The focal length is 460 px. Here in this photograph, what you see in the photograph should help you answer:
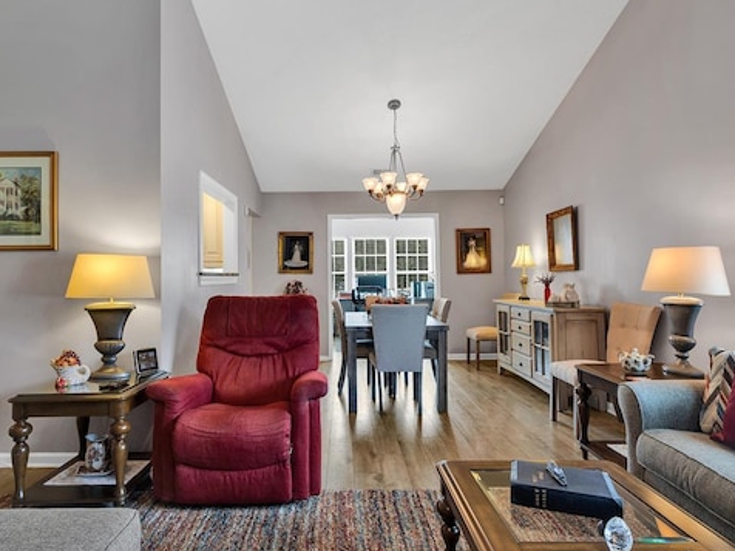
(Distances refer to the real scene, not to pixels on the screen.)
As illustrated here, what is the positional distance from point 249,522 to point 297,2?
3.51m

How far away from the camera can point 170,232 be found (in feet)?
9.60

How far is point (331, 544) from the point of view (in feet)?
6.56

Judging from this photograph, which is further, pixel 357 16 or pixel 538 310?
pixel 538 310

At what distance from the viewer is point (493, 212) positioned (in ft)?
21.4

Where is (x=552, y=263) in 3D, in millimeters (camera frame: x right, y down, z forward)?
(1939, -136, 5049)

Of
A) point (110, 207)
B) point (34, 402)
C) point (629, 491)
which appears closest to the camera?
point (629, 491)

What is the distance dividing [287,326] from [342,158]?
3.26 m

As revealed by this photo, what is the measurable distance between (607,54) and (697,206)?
1651mm

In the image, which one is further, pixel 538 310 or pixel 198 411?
pixel 538 310

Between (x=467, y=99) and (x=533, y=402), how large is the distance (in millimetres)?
2962

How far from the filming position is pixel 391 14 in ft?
11.9

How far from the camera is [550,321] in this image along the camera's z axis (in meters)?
4.14

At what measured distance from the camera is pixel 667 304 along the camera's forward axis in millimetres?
2783

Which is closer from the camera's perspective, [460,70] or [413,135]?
[460,70]

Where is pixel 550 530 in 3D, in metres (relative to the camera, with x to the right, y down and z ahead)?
(0.51, 0.72, 1.36)

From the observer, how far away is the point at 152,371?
261 centimetres

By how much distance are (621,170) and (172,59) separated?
3.48 meters

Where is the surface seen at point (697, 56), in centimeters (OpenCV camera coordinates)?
(202, -136, 298)

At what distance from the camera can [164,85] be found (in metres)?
2.84

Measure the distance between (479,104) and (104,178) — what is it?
11.8ft

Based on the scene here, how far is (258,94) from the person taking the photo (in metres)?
4.37

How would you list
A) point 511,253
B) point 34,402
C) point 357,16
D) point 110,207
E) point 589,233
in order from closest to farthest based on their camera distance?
point 34,402, point 110,207, point 357,16, point 589,233, point 511,253
